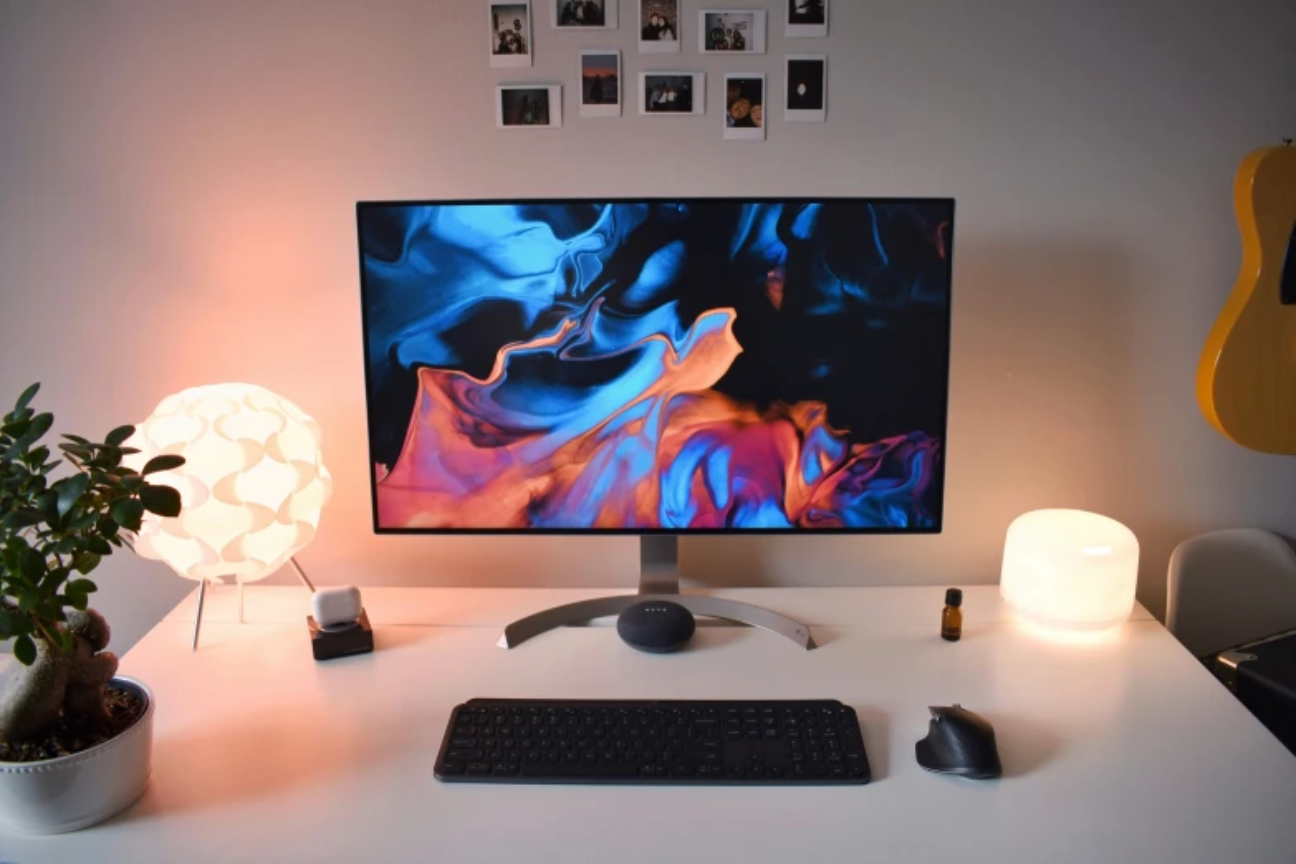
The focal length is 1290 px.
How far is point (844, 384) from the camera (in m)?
1.411
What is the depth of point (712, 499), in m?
1.448
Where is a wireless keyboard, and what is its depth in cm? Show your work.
Location: (654, 742)
Opposite edges: (442, 742), (863, 745)
Apparent size = √((863 - 442)² + (745 - 742)²) = 421 px
Actual size ≈ 40.4 cm
Distance from the camera = focal length × actual size / apparent size = 1290 × 40.4 / 421 = 123.8 cm
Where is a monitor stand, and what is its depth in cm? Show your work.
Location: (656, 588)
Opposite edges: (507, 628), (808, 628)
Apparent size = 808 - 507 = 301 px
Actual size ≈ 34.9 cm
Distance from the camera = focal length × actual size / apparent size = 1290 × 34.9 / 301 = 149.6 cm
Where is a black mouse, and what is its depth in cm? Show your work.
Location: (960, 745)
Opposite edges: (927, 730), (1002, 765)
Apparent size = √((1002 - 927)² + (765 - 730)²) = 83 px
Actual size ≈ 7.7 cm
Distance from the camera = focal length × actual size / apparent size = 1290 × 7.7 / 83 = 119.7 cm
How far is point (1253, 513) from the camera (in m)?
1.667
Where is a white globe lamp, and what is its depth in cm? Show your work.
Location: (234, 484)
Opposite edges: (194, 643), (240, 384)
Apparent size = √((240 - 194)² + (643 - 384)²) = 263 px
Actual size ≈ 28.4 cm
Distance from the camera = focal length × actual size / apparent size = 1290 × 28.4 / 263 = 139.3 cm
